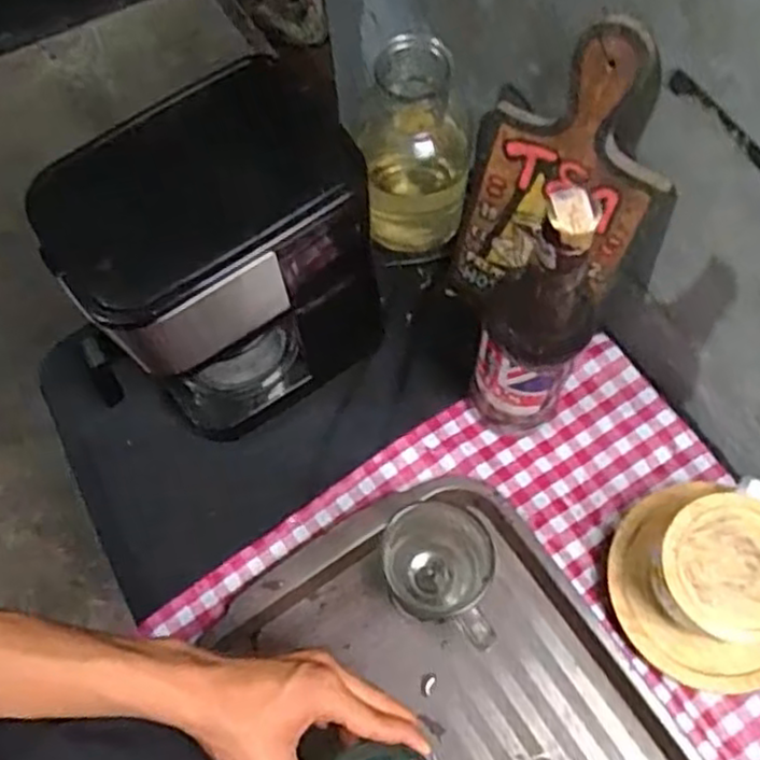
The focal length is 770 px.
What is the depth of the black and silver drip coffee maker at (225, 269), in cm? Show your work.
Edges: (151, 106), (277, 406)
True span ≈ 24.9 cm
Span in the image = √((277 - 151)² + (406 - 106)²) = 325 px
Depth = focal length · true span / span in the image = 770 · 24.9 / 325 = 59.0 cm
